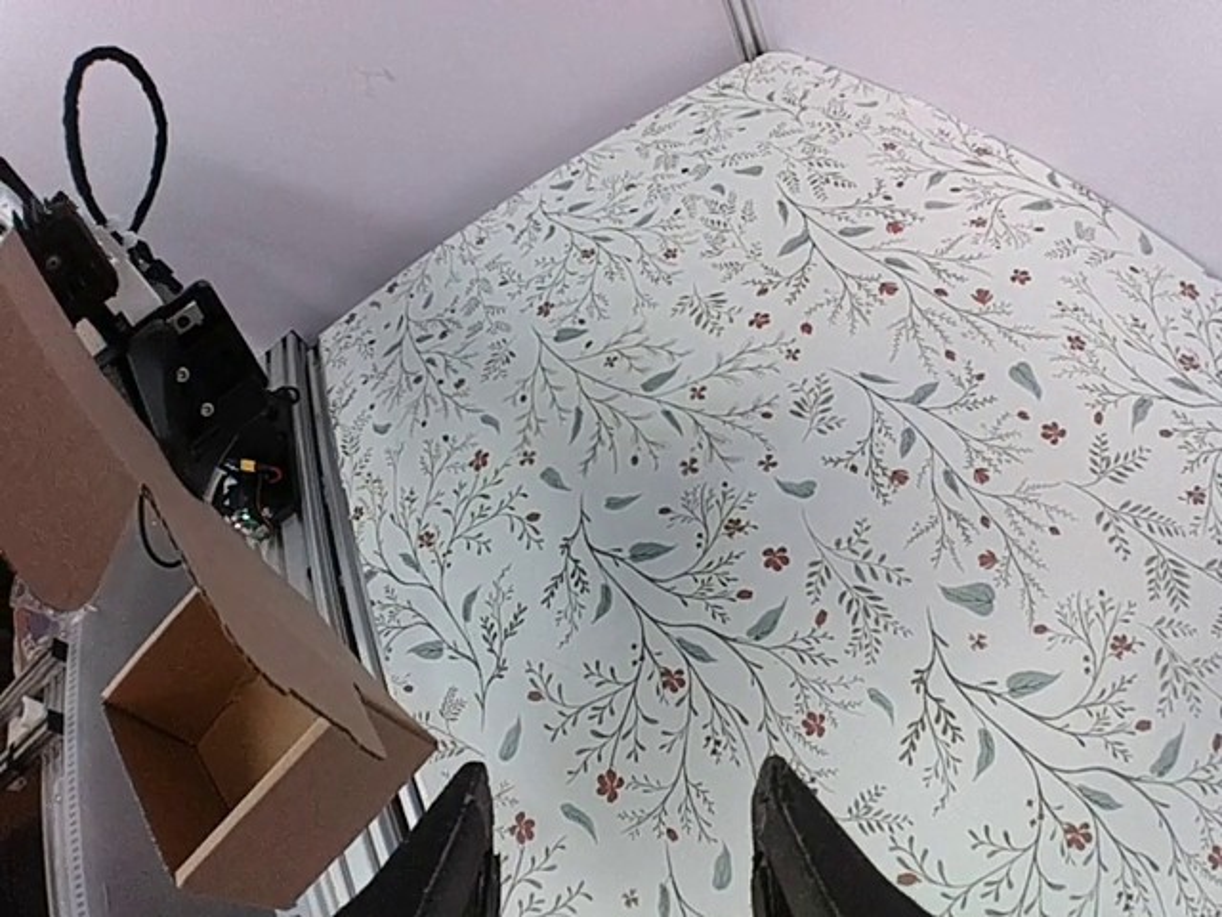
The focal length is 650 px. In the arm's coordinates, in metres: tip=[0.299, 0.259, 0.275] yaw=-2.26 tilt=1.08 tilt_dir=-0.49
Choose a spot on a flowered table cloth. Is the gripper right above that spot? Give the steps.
Flowered table cloth: pixel (791, 434)
Where the gripper would land: (802, 821)
Gap right in the picture ~ 0.027 m
Gap up in the picture ~ 0.244 m
Picture right, in the arm's axes = (cos(yaw), sin(yaw)) = (cos(-2.26), sin(-2.26)) = (-0.636, -0.772)
Picture up, in the arm's axes = (-sin(yaw), cos(yaw)) = (0.772, -0.636)
Move = gap right * picture right + gap up * picture up = 0.027 * (-0.636, -0.772) + 0.244 * (0.772, -0.636) = (0.171, -0.176) m
Goal = tip + move = (0.299, 0.259) + (0.171, -0.176) = (0.470, 0.083) m
Distance to move = sqrt(0.171**2 + (-0.176)**2) = 0.245 m
Lined up (within 0.02 m)? 0.245 >= 0.02, so no
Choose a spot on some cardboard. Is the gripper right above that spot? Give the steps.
Cardboard: pixel (260, 744)
Where the gripper would land: (802, 821)
Gap right in the picture ~ -0.208 m
Gap up in the picture ~ 0.026 m
Picture right, in the arm's axes = (cos(yaw), sin(yaw)) = (cos(-2.26), sin(-2.26)) = (-0.636, -0.772)
Picture up, in the arm's axes = (-sin(yaw), cos(yaw)) = (0.772, -0.636)
Move = gap right * picture right + gap up * picture up = -0.208 * (-0.636, -0.772) + 0.026 * (0.772, -0.636) = (0.152, 0.144) m
Goal = tip + move = (0.299, 0.259) + (0.152, 0.144) = (0.451, 0.403) m
Distance to move = sqrt(0.152**2 + 0.144**2) = 0.209 m
Lined up (within 0.02 m)? 0.209 >= 0.02, so no
